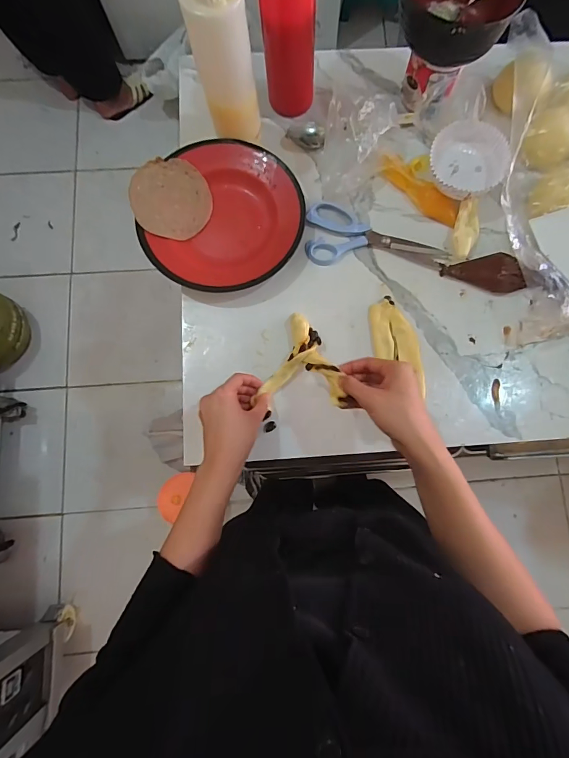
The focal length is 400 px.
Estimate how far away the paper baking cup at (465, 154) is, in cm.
52.6
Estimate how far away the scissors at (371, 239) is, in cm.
53.3
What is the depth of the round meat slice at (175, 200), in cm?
52.6
